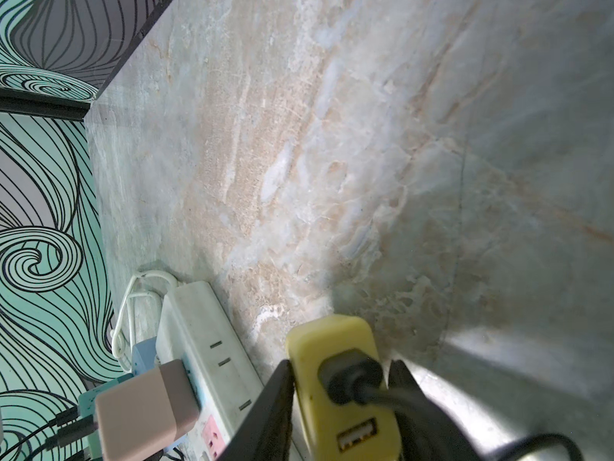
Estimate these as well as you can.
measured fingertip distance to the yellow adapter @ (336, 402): 2.2 cm
